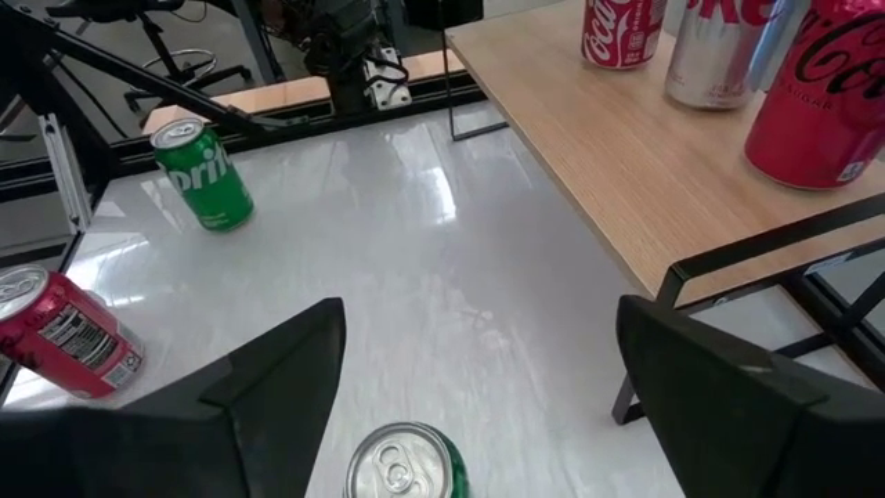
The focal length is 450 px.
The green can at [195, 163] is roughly six centimetres across.
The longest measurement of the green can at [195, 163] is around thirteen centimetres.
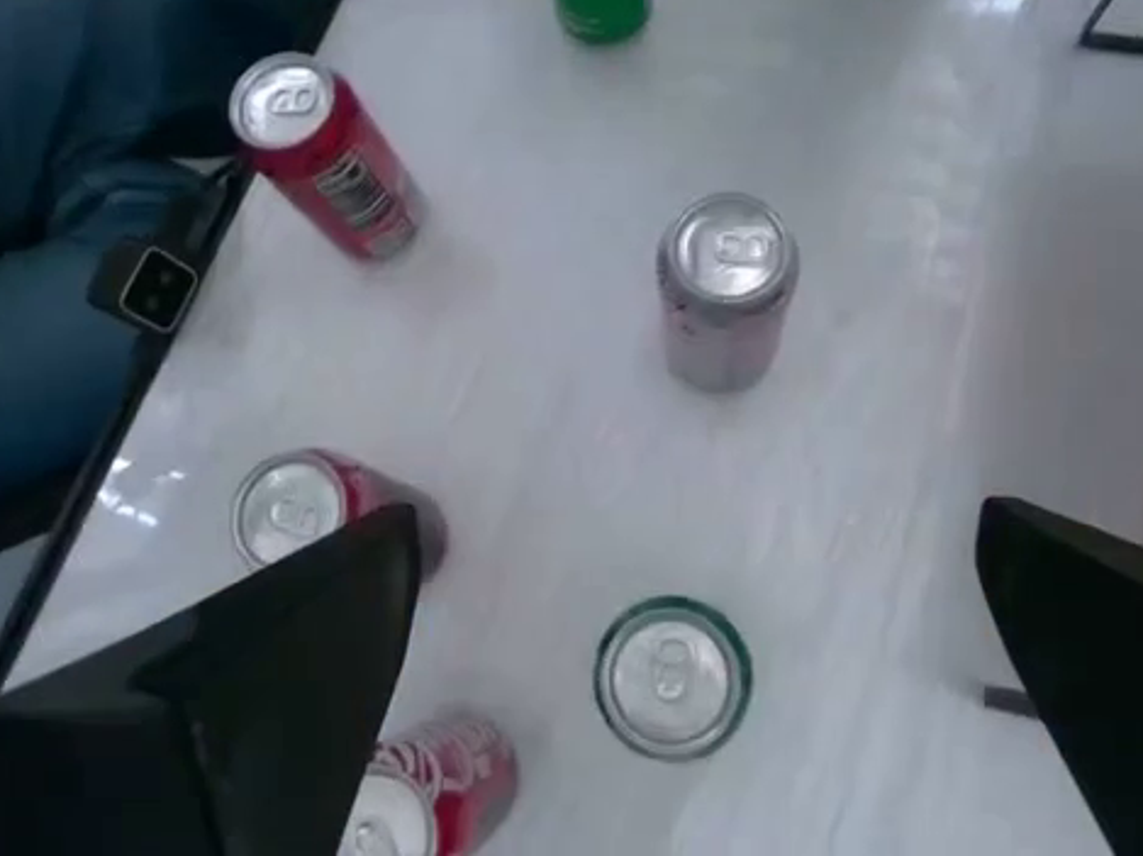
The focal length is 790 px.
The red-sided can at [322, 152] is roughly six centimetres across.
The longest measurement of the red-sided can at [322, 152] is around twelve centimetres.
